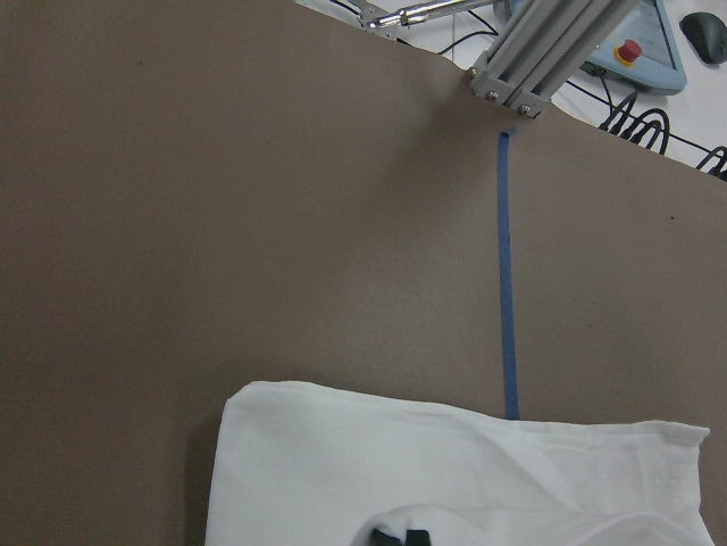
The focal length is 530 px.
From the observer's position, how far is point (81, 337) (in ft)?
0.862

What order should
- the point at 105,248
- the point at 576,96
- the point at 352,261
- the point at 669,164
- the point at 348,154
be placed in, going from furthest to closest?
the point at 576,96 > the point at 669,164 > the point at 348,154 > the point at 352,261 > the point at 105,248

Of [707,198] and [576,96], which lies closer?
[707,198]

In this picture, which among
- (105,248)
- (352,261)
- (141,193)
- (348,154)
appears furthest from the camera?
(348,154)

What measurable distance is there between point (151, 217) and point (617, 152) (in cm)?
42.1

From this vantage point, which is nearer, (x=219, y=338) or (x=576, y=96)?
(x=219, y=338)

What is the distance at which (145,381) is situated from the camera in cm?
26.4

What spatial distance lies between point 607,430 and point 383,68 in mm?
318

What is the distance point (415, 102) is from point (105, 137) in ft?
0.763

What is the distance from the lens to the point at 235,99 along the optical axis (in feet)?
1.187

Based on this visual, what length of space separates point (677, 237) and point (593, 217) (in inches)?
3.85

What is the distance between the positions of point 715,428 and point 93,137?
0.475m

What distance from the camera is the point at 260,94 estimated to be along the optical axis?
1.218ft

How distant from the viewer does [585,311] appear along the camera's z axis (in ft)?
1.304

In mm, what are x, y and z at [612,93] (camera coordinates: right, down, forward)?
(343, -251, 727)

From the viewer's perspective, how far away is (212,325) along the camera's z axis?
0.947ft

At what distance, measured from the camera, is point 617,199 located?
47.1 centimetres

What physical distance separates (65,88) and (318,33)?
19.4cm

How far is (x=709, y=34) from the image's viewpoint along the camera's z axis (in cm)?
89.7

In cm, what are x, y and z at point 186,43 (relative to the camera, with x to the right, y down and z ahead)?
(-12.3, -16.1, 36.6)

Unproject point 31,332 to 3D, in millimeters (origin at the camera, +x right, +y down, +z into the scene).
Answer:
(-161, 27, 255)

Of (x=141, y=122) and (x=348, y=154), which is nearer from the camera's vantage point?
(x=141, y=122)

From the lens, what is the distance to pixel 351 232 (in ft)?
1.146
